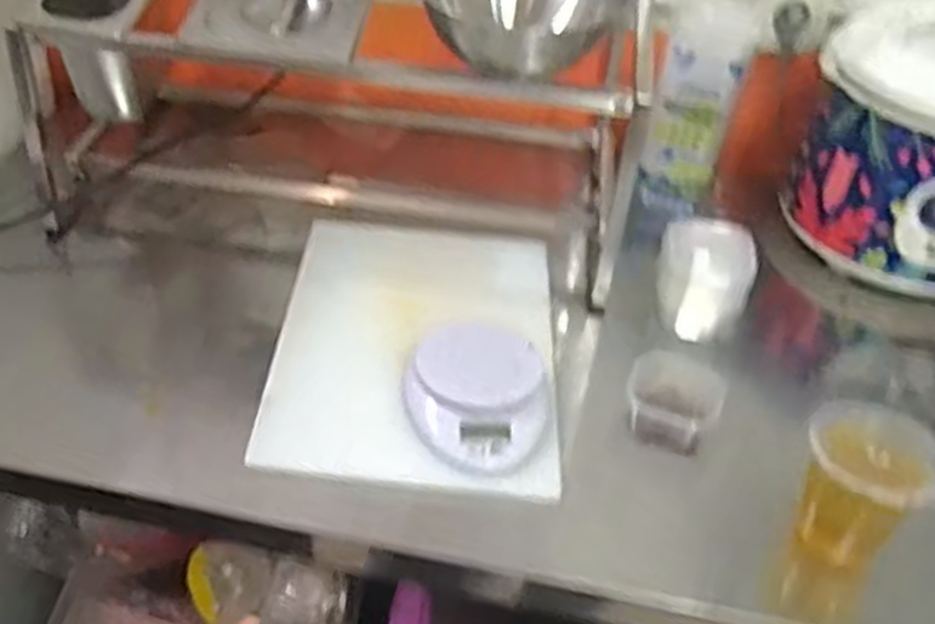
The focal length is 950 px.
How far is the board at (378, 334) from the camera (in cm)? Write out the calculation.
Endpoints: (244, 452), (561, 452)
True size ≈ 29.1 cm
Apparent size = 561 - 244 = 317 px
Distance = focal length * true size / apparent size = 950 * 29.1 / 317 = 87.2 cm
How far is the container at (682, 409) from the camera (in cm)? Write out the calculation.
Endpoints: (626, 384), (720, 417)
True size ≈ 8.5 cm
Apparent size = sqrt((720 - 626)^2 + (417 - 384)^2) = 100 px
Distance = focal length * true size / apparent size = 950 * 8.5 / 100 = 80.8 cm
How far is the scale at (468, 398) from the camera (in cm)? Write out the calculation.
Endpoints: (477, 321), (477, 476)
True size ≈ 12.8 cm
Apparent size = 476 - 321 = 155 px
Distance = focal length * true size / apparent size = 950 * 12.8 / 155 = 78.5 cm
